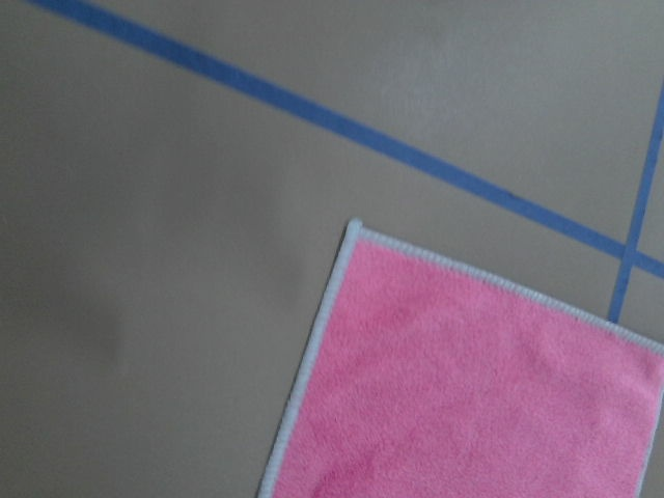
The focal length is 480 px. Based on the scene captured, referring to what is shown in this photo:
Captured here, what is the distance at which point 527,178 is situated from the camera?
27.6 centimetres

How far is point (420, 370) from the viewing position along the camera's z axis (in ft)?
0.831

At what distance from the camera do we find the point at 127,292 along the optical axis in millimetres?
206

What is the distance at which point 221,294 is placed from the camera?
0.220 metres

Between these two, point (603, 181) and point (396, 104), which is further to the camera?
point (603, 181)

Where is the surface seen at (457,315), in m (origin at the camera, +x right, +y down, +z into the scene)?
(0.067, 0.035, 0.260)

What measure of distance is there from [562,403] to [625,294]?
0.268 ft

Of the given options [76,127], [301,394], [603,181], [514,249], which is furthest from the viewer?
[603,181]

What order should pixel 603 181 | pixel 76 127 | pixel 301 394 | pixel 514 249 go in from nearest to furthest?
pixel 76 127
pixel 301 394
pixel 514 249
pixel 603 181

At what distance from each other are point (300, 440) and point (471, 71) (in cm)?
21.2

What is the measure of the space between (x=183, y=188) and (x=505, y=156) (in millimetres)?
175

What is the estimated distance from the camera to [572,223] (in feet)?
0.944

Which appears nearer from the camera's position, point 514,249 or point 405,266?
point 405,266

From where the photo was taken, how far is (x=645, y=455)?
0.310 m

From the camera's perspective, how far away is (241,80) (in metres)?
0.220

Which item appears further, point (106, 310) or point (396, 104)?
point (396, 104)

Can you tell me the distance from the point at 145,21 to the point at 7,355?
15.0 cm

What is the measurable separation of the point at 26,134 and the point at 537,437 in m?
0.300

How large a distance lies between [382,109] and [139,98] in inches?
4.51

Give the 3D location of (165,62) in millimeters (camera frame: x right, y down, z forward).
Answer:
(-72, -82, 209)

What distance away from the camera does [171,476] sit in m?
0.215

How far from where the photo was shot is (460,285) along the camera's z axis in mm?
260

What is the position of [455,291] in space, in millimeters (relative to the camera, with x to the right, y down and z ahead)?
(67, 22, 259)
